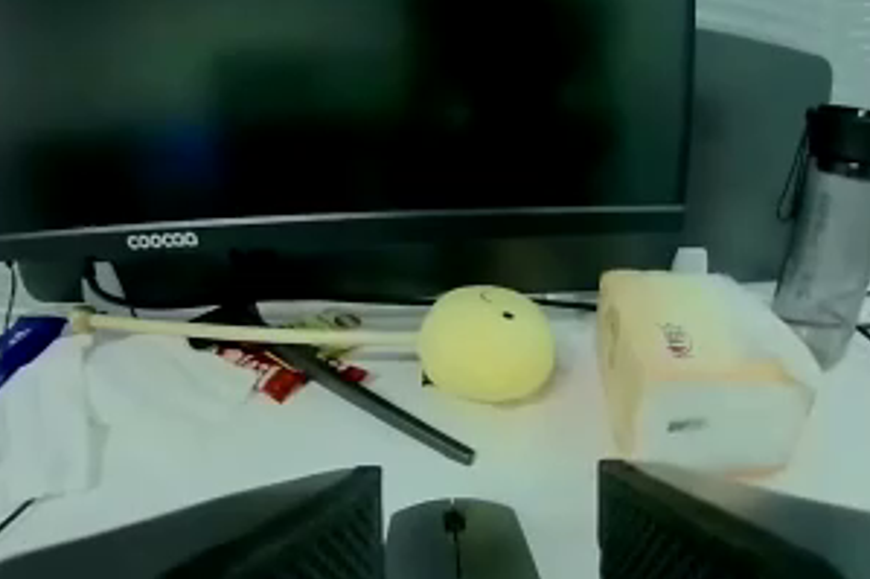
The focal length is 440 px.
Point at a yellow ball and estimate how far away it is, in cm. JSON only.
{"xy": [481, 344], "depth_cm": 24.7}
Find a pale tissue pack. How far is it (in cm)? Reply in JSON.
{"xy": [708, 385], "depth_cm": 18.9}
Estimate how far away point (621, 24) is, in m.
0.22
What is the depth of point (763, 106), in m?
0.35
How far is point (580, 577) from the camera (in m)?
0.16
